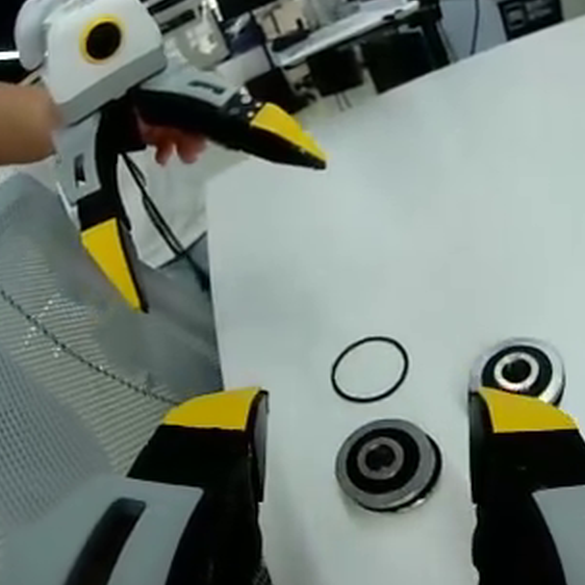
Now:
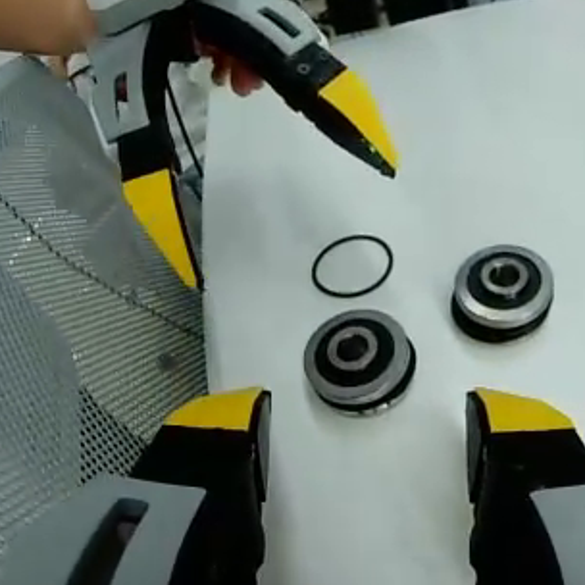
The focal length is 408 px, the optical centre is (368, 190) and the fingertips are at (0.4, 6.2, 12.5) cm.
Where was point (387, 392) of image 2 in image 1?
[416, 494]
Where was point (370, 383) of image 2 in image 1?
[400, 489]
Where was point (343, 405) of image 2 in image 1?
[376, 508]
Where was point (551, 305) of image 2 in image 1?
[562, 389]
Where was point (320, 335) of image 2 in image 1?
[348, 446]
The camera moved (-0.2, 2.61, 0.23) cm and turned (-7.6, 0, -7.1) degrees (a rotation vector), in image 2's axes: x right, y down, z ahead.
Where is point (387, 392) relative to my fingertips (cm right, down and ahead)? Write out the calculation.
Match in image 1: (416, 494)
Lens distortion: too large to triangulate
Depth by eye ≈ 13.5 cm
Right of the camera ≈ 0.7 cm
Down from the camera ≈ 7.3 cm
From the fingertips = (right, down, depth) - fingertips = (0.7, 7.3, 13.5) - (0.4, 6.2, 12.5) = (0.3, 1.1, 1.0) cm
Would the fingertips close on that exact spot? maybe
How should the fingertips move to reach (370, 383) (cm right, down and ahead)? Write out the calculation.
Match in image 1: (400, 489)
Lens distortion: too large to triangulate
Depth by eye ≈ 13.4 cm
Right of the camera ≈ 0.1 cm
Down from the camera ≈ 6.9 cm
From the fingertips = (right, down, depth) - fingertips = (0.1, 6.9, 13.4) - (0.4, 6.2, 12.5) = (-0.3, 0.7, 0.9) cm
Would the fingertips close on that exact spot? maybe
